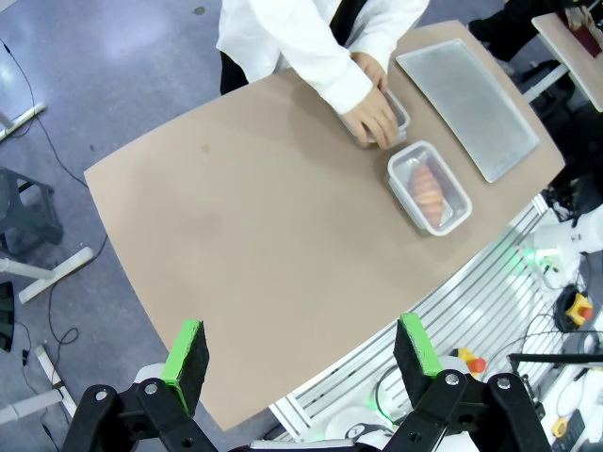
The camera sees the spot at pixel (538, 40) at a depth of 233.5 cm.
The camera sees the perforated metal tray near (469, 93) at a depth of 82.8 cm.
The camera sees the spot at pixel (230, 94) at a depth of 70.7 cm.
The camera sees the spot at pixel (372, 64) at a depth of 65.4 cm.
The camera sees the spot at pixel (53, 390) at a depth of 114.6 cm.
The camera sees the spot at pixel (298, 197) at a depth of 67.7 cm.
